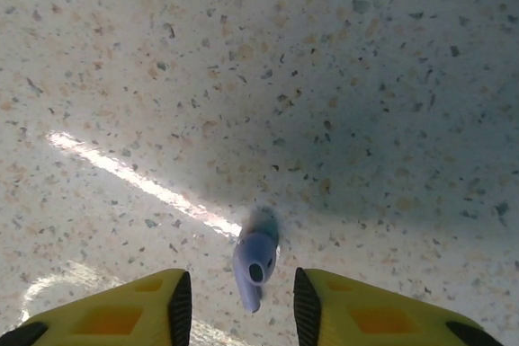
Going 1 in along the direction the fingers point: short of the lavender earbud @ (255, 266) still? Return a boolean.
false
